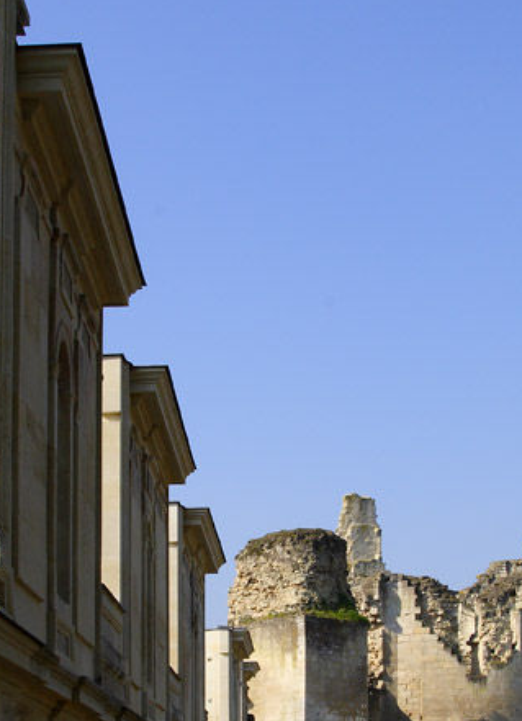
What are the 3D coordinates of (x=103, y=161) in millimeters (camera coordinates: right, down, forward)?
(-1069, -1358, 11222)

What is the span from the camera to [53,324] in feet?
34.7

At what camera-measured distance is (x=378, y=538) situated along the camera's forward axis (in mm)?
50902

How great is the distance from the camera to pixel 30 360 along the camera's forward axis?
373 inches

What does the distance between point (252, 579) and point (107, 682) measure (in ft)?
95.6

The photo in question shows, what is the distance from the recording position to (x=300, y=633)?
39.8m

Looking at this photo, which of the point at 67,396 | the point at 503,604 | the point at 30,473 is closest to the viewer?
the point at 30,473

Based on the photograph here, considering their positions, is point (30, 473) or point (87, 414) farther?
point (87, 414)

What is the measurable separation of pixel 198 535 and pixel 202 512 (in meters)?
0.59

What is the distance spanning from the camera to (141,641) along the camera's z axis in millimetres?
16170

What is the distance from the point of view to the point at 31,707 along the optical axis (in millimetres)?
8952

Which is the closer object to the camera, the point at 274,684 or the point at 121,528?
the point at 121,528

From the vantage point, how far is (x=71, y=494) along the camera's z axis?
439 inches

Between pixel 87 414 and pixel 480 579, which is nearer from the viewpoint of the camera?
pixel 87 414

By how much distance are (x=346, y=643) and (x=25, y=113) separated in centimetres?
3194

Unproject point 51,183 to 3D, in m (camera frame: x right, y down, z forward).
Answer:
(-1.33, -1.13, 10.50)

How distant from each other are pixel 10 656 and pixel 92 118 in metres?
4.00

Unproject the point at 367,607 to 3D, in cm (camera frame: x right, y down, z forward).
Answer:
(304, 706, 4709)

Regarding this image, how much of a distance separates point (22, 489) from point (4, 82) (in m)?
2.23

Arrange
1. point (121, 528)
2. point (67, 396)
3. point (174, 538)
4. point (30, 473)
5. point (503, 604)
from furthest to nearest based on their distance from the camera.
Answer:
1. point (503, 604)
2. point (174, 538)
3. point (121, 528)
4. point (67, 396)
5. point (30, 473)

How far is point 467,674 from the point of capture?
149ft

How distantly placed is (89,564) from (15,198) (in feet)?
11.9

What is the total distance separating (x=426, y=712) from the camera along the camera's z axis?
4536cm
